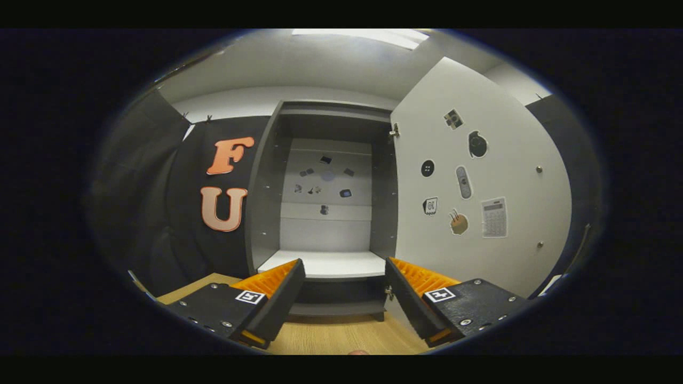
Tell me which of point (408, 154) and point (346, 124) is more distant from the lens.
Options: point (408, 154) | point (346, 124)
point (346, 124)
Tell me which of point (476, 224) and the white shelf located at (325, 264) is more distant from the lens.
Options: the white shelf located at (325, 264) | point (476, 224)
the white shelf located at (325, 264)
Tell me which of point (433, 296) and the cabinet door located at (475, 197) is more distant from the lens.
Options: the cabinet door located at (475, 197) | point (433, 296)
the cabinet door located at (475, 197)
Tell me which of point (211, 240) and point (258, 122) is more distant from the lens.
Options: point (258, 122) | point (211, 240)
point (258, 122)
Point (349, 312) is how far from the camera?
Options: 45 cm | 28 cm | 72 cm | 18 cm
45 cm
